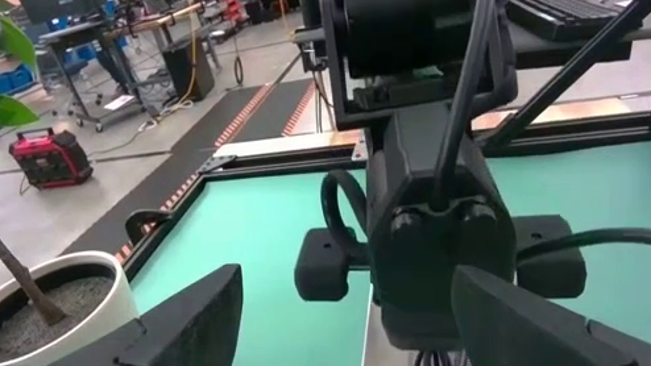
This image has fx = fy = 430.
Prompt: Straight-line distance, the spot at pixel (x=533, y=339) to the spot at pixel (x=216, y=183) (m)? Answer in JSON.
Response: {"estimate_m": 0.816}

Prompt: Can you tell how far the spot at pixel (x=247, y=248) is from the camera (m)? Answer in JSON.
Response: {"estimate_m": 0.624}

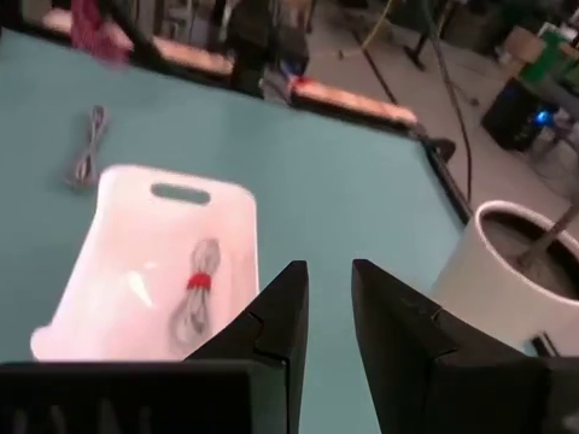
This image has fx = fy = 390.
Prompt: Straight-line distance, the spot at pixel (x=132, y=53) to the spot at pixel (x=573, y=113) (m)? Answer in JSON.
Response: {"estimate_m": 3.240}

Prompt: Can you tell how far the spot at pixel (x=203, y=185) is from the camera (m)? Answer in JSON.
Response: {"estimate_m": 0.375}

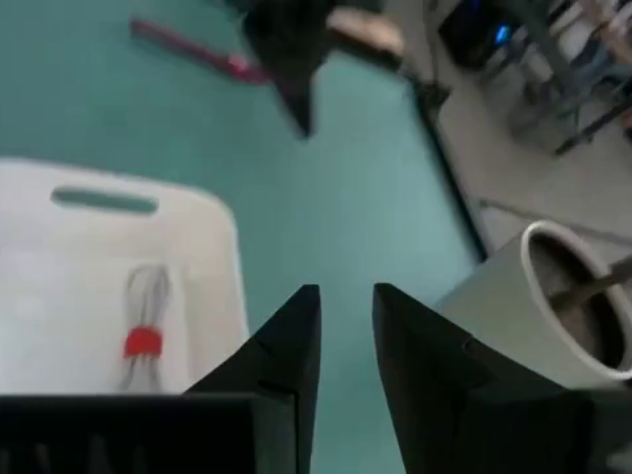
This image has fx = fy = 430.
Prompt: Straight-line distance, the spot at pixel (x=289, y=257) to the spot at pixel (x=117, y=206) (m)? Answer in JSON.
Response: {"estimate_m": 0.149}

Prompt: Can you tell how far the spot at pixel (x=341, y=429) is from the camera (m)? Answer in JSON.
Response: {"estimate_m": 0.320}

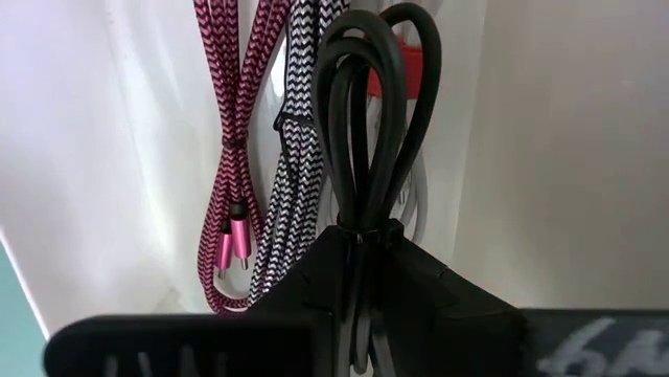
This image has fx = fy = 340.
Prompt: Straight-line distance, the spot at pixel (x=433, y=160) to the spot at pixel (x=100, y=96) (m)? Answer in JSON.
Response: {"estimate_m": 0.120}

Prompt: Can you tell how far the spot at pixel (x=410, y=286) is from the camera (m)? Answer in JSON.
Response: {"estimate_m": 0.070}

